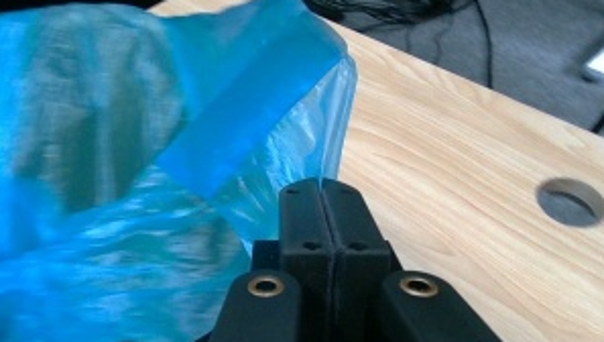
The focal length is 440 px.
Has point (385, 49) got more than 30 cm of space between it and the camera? yes
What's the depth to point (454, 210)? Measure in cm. 36.2 cm
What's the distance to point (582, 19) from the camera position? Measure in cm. 160.0 cm
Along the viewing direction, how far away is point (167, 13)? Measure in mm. 606 mm
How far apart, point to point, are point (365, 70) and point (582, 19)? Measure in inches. 58.2 in
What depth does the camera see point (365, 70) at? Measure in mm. 490 mm
